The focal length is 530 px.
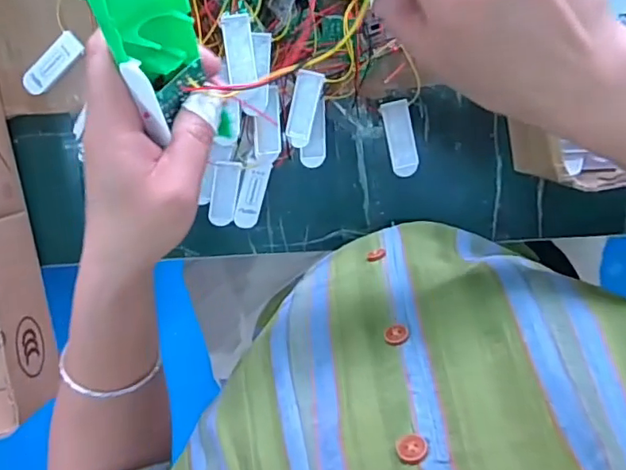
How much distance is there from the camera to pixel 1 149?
39.4cm

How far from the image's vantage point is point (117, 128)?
8.76 inches

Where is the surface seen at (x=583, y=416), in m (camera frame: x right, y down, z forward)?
(0.100, 0.067, 0.219)

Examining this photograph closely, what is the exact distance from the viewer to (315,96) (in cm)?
39.1

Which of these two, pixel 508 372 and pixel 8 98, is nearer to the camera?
pixel 508 372

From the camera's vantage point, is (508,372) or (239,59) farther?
(239,59)

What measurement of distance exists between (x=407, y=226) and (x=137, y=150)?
22.6 centimetres

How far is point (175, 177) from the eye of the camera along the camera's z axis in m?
0.237

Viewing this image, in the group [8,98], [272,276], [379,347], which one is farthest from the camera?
[272,276]

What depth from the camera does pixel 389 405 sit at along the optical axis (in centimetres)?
25.6

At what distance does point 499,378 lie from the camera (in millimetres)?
254

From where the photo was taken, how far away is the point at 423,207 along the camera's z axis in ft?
1.415

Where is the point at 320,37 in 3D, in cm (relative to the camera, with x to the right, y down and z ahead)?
(0.5, -14.5, 38.2)

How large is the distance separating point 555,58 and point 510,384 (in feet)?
0.455

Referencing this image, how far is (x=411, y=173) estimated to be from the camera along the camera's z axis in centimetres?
42.5

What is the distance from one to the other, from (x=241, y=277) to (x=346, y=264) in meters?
0.198

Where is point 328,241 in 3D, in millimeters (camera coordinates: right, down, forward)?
(11, 4, 439)

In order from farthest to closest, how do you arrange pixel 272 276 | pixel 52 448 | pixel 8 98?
1. pixel 272 276
2. pixel 8 98
3. pixel 52 448

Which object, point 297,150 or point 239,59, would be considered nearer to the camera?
point 239,59

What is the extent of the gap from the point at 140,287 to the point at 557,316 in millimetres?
207

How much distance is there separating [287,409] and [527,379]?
0.352 ft

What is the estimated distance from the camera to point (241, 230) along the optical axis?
1.416 ft

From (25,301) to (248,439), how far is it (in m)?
0.243
